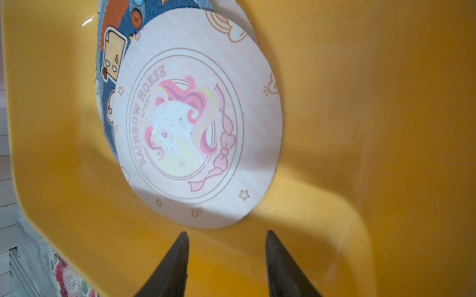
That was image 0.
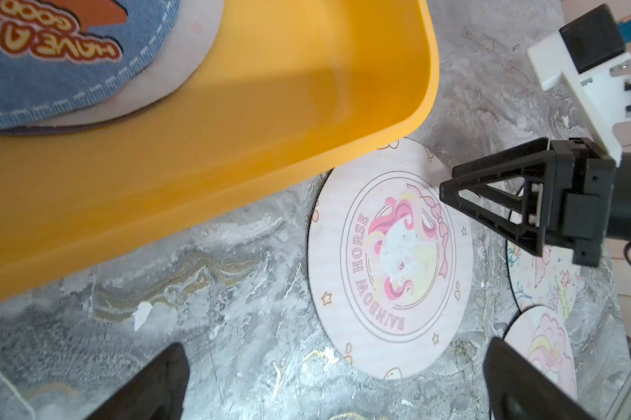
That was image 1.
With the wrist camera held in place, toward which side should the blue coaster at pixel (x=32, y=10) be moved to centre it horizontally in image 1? Right
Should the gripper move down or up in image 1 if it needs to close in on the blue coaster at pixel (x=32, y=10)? Up
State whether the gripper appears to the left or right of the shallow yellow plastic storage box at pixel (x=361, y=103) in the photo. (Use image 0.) Left
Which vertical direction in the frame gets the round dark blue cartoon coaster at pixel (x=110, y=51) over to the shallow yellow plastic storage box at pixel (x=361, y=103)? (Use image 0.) Down
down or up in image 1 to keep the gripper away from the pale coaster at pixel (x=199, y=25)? Down
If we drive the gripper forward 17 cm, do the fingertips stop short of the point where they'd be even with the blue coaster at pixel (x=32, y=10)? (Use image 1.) Nope
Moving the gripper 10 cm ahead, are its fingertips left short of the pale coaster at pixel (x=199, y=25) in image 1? Yep
